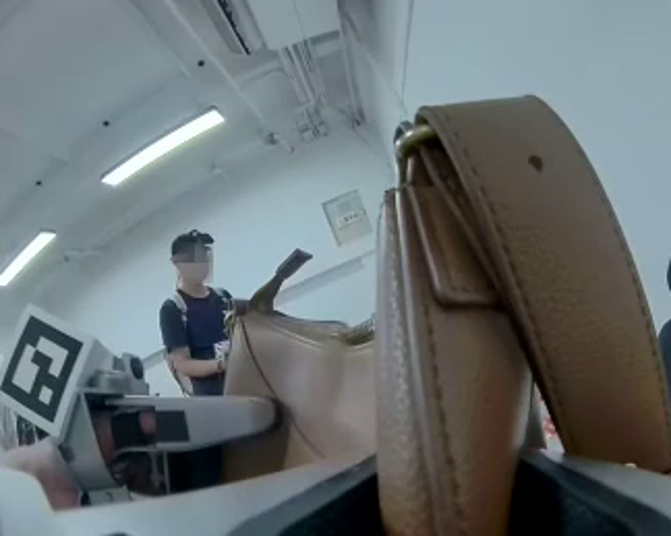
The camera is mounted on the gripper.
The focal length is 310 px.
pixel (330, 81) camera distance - 312.8 cm
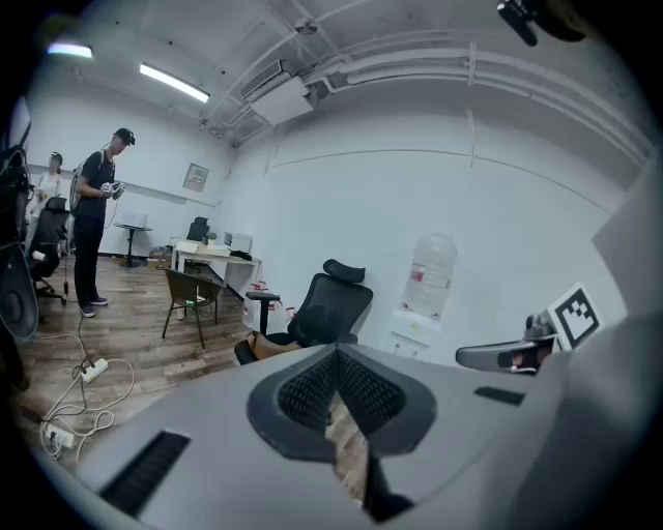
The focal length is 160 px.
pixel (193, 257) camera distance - 126.9 cm
